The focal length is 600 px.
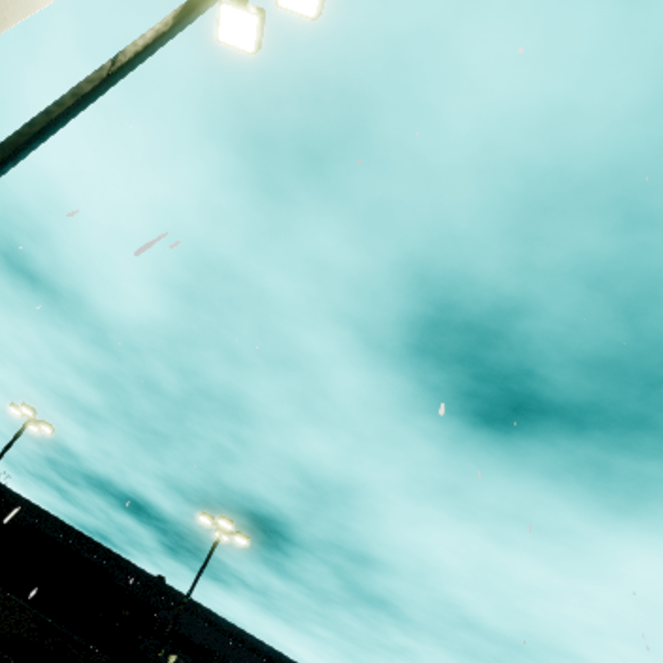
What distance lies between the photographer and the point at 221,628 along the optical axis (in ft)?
152

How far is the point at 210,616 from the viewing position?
153 ft

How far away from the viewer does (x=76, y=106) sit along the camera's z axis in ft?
19.2

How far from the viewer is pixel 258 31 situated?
8.92m

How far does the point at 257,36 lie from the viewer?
895 centimetres
